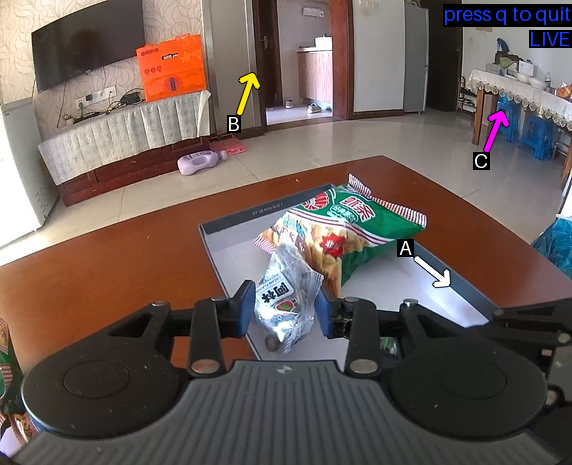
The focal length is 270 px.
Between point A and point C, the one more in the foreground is point A.
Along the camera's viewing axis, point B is 1.87m out.
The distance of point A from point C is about 3.48m.
